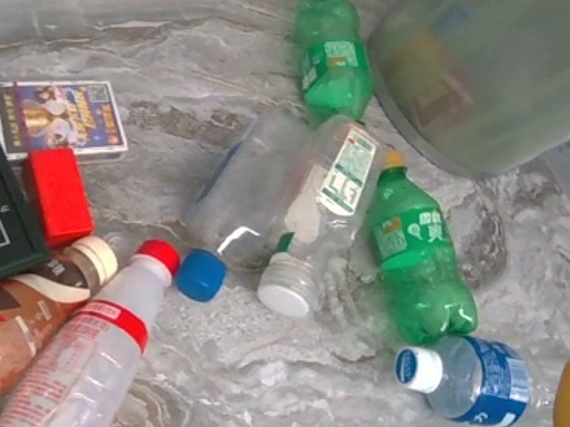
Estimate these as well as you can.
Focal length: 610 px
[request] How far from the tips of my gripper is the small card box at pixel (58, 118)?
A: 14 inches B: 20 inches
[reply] A
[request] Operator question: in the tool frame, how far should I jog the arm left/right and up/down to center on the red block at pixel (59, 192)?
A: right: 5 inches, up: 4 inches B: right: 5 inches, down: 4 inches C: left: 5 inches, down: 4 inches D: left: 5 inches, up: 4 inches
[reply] C
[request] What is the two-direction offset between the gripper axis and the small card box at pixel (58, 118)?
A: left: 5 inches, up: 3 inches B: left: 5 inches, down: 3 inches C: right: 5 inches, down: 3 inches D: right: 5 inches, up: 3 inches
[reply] B
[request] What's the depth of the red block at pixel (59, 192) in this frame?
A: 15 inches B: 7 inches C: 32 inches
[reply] A
